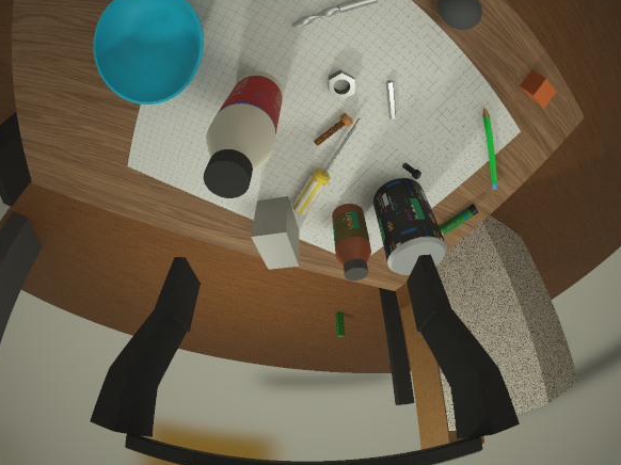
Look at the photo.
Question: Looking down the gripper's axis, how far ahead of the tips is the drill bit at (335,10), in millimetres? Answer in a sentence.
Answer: For the fingertips to be even with the drill bit at (335,10), the arm must advance 208 millimetres.

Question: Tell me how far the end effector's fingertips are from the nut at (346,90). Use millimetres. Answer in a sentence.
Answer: The distance separating the nut at (346,90) from the fingertips is 215 millimetres.

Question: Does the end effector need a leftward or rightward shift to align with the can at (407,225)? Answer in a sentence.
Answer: Aligning the TCP with the can at (407,225) requires a shift to the right.

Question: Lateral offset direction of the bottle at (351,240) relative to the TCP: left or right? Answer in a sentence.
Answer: To reach the bottle at (351,240), the hand has to go right.

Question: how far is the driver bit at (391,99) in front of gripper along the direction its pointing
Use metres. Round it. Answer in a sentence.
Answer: The fingertips would draw even with the driver bit at (391,99) after a forward move of 0.21 metres.

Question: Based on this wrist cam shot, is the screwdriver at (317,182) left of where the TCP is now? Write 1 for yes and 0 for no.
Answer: 0

